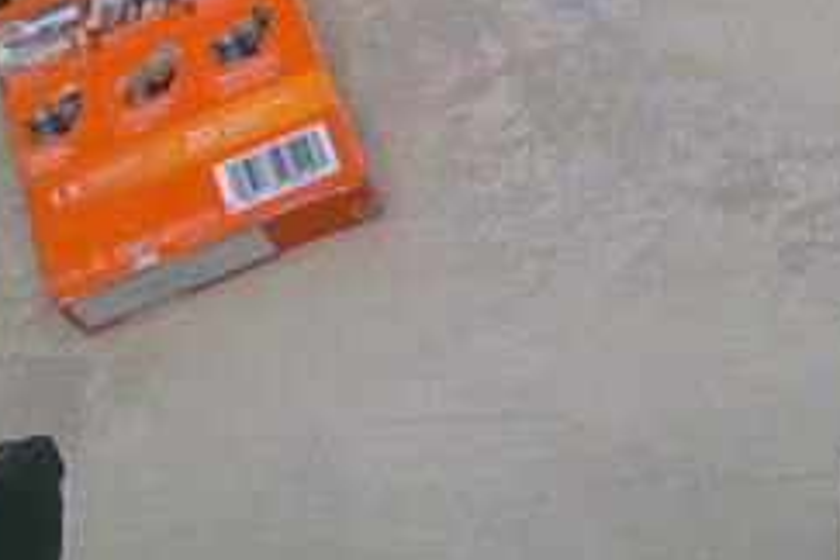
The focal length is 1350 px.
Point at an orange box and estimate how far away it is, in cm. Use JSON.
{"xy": [181, 140], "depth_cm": 40.4}
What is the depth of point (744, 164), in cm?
39.8
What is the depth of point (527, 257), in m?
0.396
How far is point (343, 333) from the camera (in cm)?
39.4
